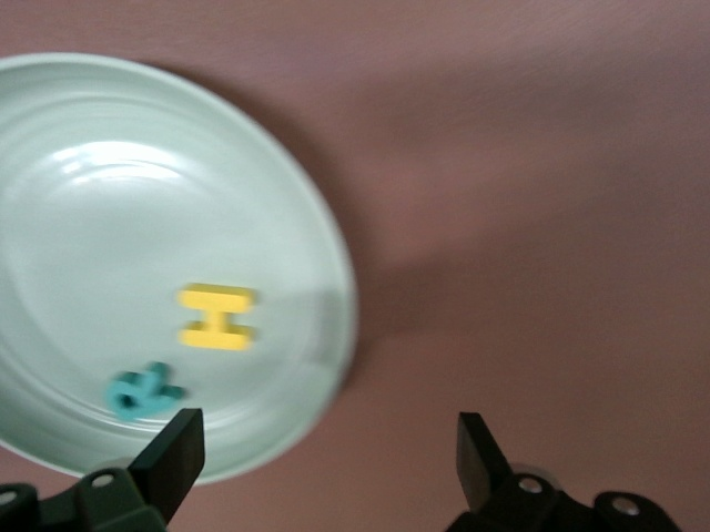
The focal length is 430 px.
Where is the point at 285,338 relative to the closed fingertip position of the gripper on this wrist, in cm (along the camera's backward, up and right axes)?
(-4.8, 2.9, -2.6)

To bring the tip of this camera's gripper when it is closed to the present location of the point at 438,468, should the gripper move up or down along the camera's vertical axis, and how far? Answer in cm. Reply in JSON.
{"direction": "down", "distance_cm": 5.6}

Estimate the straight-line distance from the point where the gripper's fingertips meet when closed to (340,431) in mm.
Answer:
84

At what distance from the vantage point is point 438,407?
239mm

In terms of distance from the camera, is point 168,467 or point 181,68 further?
point 181,68

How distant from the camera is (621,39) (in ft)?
0.574

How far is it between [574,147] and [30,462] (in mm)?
333

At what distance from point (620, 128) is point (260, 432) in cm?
22.3

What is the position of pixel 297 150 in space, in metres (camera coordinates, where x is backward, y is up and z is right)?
(-0.186, 0.052, -0.026)

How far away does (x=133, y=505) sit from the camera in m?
0.090

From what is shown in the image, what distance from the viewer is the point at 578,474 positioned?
10.28 inches

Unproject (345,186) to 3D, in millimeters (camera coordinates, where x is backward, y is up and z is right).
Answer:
(-193, 38, -6)

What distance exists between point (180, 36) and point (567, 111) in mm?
164

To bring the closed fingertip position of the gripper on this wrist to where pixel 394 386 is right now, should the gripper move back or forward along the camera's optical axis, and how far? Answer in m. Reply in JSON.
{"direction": "forward", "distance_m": 0.068}

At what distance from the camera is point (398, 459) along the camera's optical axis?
252mm

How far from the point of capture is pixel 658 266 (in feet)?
0.697

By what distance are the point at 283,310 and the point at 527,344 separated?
0.420ft

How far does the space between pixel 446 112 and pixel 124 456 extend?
23.5 cm

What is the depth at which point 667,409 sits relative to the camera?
245 millimetres

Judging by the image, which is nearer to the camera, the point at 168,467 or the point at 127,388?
the point at 168,467

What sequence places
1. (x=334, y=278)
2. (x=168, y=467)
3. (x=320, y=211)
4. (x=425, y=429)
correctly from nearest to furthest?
(x=168, y=467), (x=320, y=211), (x=334, y=278), (x=425, y=429)

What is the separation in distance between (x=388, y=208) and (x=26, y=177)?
0.158 m

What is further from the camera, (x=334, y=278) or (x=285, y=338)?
(x=285, y=338)

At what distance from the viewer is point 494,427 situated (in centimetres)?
24.5

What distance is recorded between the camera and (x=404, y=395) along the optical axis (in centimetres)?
23.5

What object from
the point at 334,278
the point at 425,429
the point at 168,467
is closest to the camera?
the point at 168,467

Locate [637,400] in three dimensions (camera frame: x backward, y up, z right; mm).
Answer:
(-242, -74, 158)
